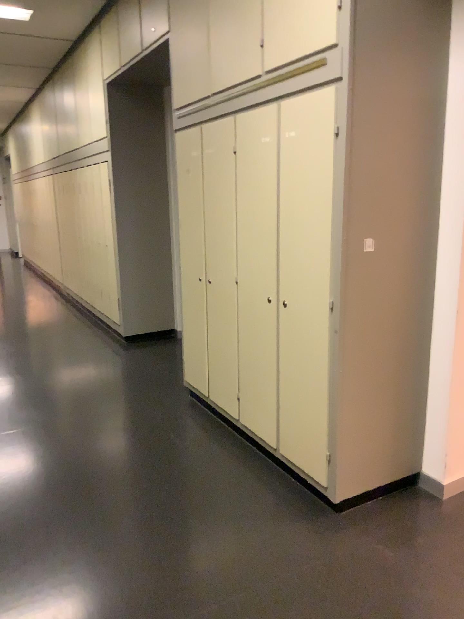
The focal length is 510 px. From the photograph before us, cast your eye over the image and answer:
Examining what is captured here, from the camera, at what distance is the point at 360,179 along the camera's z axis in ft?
6.66

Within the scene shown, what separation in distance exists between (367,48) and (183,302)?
1.90 m

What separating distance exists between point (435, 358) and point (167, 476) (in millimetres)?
1464

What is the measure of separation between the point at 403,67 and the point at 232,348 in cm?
165

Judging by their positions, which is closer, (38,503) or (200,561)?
(200,561)

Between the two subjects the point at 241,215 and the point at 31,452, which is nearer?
the point at 241,215

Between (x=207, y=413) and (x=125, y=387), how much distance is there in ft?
2.64

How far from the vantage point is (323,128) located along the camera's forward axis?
6.73ft

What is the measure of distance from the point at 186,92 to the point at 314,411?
1991mm

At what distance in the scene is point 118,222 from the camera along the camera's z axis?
4.85 meters

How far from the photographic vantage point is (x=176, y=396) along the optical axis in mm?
3732

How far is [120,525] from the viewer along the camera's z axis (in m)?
2.27

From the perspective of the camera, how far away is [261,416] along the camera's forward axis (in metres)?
2.76

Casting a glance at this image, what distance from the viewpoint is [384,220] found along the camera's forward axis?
2133 millimetres

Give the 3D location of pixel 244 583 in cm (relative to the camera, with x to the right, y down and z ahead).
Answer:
(5, 105, 192)

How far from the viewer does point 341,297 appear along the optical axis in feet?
6.86

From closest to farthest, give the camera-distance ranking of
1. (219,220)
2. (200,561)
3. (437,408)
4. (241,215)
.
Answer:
1. (200,561)
2. (437,408)
3. (241,215)
4. (219,220)

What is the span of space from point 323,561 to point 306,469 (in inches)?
18.0

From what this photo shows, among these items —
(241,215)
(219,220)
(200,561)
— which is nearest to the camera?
(200,561)

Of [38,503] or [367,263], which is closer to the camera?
[367,263]

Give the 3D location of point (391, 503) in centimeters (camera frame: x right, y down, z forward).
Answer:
(75, 94, 240)

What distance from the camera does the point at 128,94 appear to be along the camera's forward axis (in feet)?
15.4

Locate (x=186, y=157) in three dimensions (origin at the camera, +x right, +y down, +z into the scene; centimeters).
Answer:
(-27, -88, 311)
